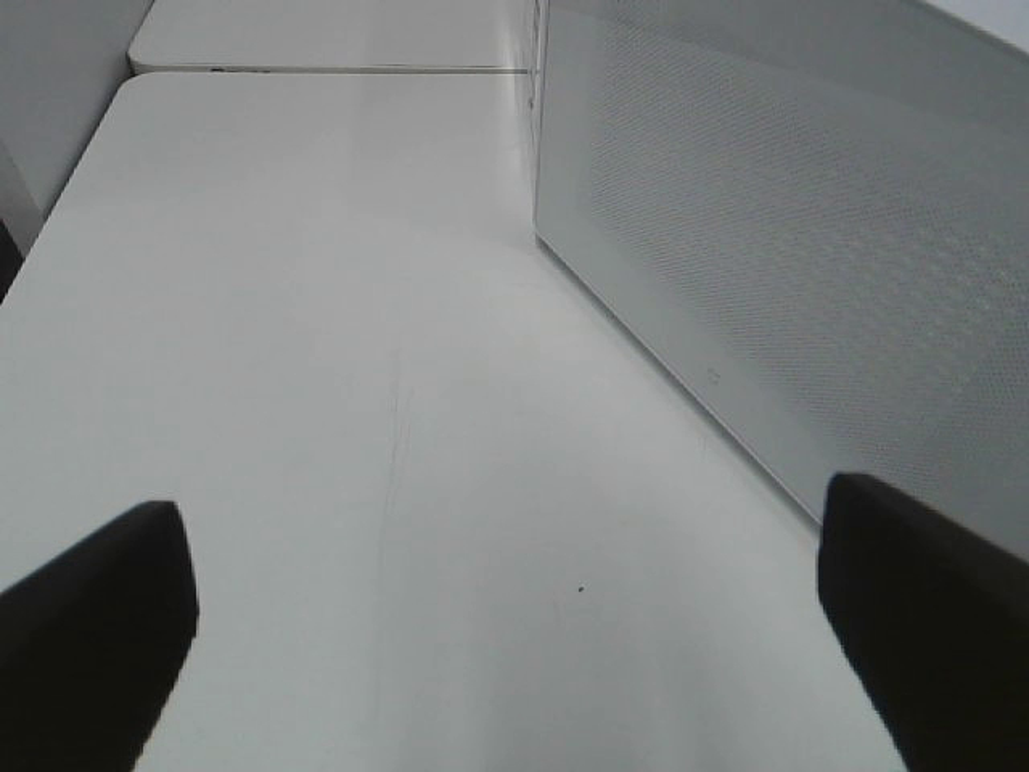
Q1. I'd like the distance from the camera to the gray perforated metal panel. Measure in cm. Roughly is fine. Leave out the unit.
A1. 33

